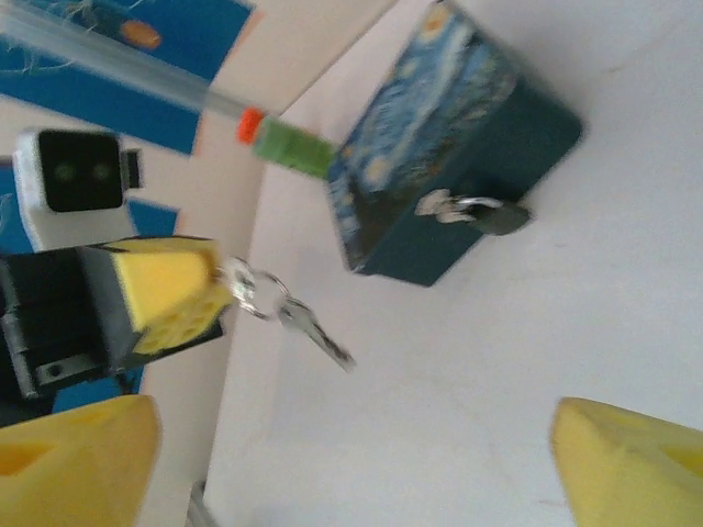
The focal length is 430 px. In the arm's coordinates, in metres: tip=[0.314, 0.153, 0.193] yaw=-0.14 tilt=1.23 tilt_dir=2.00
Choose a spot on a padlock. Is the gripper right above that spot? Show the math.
Padlock: pixel (501, 217)
Spot straight below the gripper: right of the image
Offset right in the image ≈ -0.066 m
Offset up in the image ≈ 0.139 m
Image right, in the arm's axes = (cos(yaw), sin(yaw)) = (cos(-0.14), sin(-0.14)) = (0.990, -0.140)
Image up, in the arm's axes = (-sin(yaw), cos(yaw)) = (0.140, 0.990)
Move = offset right × image right + offset up × image up = -0.066 × (0.990, -0.140) + 0.139 × (0.140, 0.990) = (-0.046, 0.147) m
Goal = tip + move = (0.314, 0.153) + (-0.046, 0.147) = (0.268, 0.300) m
Distance to move = √((-0.046)² + 0.147²) = 0.154 m
Lined up (within 0.02 m)? 0.154 ≥ 0.02, so no
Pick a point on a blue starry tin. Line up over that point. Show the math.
Blue starry tin: pixel (439, 165)
Spot straight below the gripper: right of the image
Offset right in the image ≈ -0.065 m
Offset up in the image ≈ 0.158 m
Image right, in the arm's axes = (cos(yaw), sin(yaw)) = (cos(-0.14), sin(-0.14)) = (0.990, -0.140)
Image up, in the arm's axes = (-sin(yaw), cos(yaw)) = (0.140, 0.990)
Move = offset right × image right + offset up × image up = -0.065 × (0.990, -0.140) + 0.158 × (0.140, 0.990) = (-0.042, 0.166) m
Goal = tip + move = (0.314, 0.153) + (-0.042, 0.166) = (0.272, 0.319) m
Distance to move = √((-0.042)² + 0.166²) = 0.171 m
Lined up before the move (within 0.02 m)? 0.171 ≥ 0.02, so no
